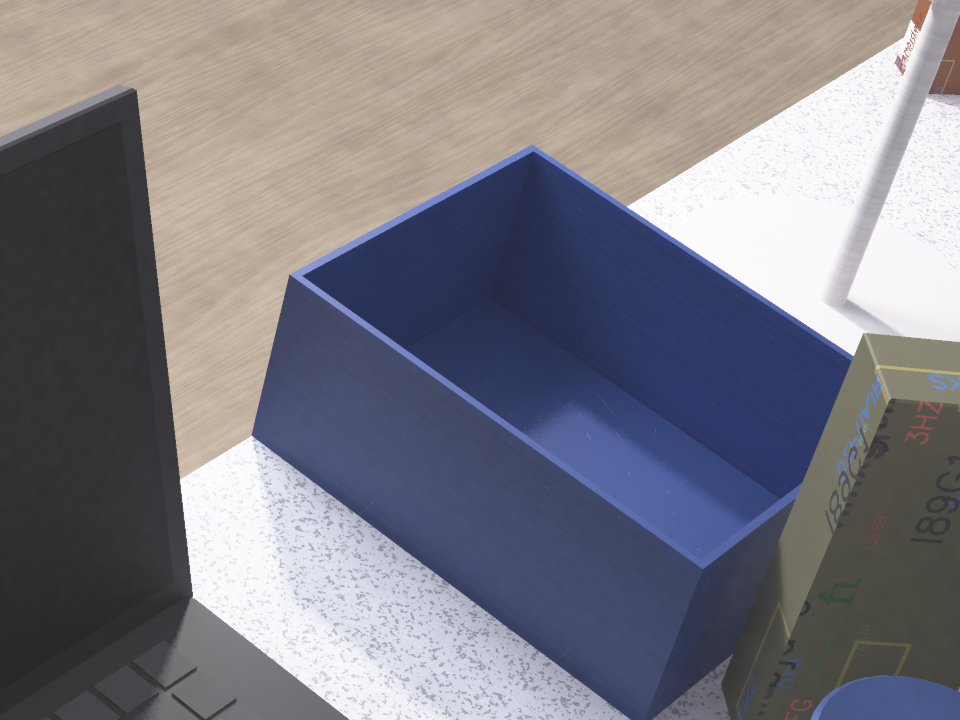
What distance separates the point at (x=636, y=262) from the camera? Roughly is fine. 1126mm
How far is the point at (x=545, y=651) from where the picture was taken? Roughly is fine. 1028mm
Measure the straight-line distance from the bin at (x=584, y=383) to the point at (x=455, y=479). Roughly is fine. 147mm
